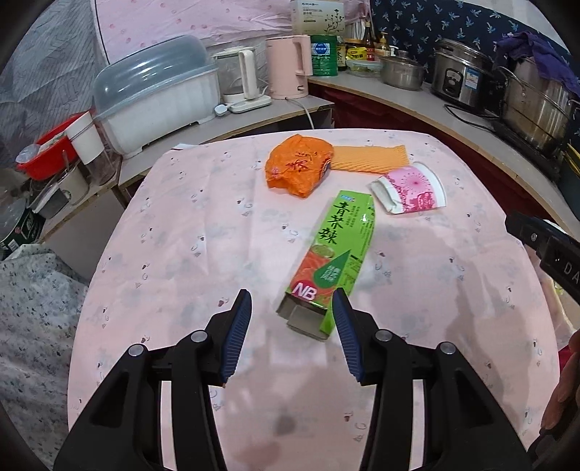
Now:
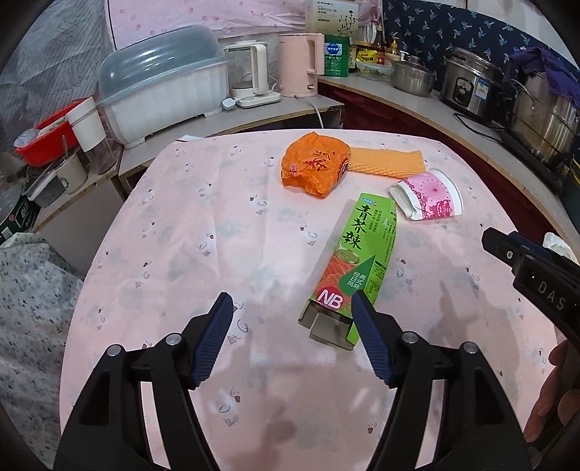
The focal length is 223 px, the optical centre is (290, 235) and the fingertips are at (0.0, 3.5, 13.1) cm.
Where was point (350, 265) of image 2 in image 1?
[325, 259]
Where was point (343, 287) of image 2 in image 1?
[317, 280]
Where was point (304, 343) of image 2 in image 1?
[283, 334]
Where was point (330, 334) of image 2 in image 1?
[306, 325]
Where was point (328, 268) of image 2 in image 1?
[303, 263]
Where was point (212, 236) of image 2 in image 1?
[203, 238]
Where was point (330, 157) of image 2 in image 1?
[312, 158]
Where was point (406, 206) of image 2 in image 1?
[387, 201]
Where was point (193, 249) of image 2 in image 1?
[186, 251]
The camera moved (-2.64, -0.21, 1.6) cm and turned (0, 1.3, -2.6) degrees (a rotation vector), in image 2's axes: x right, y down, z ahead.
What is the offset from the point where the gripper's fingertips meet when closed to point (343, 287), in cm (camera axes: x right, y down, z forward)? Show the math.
In image 1: (317, 280)
Lens distortion: small
Without the rotation = (317, 280) rotated by (0, -1.3, 2.6) degrees = (310, 281)
Shift in x = 310 - 343 = -33 px
Pixels from centre = 310 - 290 = 20 px
Depth = (focal length * move right - pixels from centre * move ahead) / shift = (223 * (-2.64) - 20 * 1.6) / (-33) = (-588.72 - 32) / (-33) = -620.72 / (-33) = 18.8 cm
Right of the camera ~ 4.6 cm
Down from the camera ~ 4.6 cm
Offset = (right, down, depth) - fingertips = (4.6, 4.6, 18.8) - (0.0, 3.5, 13.1) = (4.6, 1.1, 5.7) cm
If I closed now, would that point be between the fingertips? no
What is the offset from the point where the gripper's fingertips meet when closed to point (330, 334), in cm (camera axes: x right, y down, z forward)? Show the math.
In image 1: (306, 325)
Lens distortion: too large to triangulate
Estimated depth ~ 16.2 cm
Right of the camera ~ 3.1 cm
Down from the camera ~ 7.9 cm
Offset = (right, down, depth) - fingertips = (3.1, 7.9, 16.2) - (0.0, 3.5, 13.1) = (3.1, 4.4, 3.1) cm
If I closed now, would that point be between the fingertips? no
